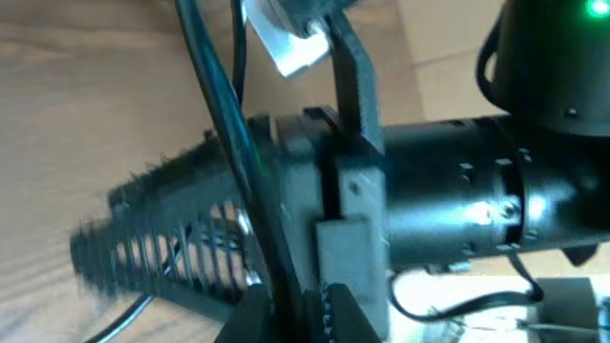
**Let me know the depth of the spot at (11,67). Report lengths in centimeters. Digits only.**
36.8

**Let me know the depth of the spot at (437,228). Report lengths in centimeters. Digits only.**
18.1

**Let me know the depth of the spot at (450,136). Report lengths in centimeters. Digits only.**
18.9

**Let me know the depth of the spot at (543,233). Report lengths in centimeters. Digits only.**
18.7

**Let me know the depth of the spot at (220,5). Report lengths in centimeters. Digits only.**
54.6

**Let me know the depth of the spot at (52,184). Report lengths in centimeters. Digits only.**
38.3

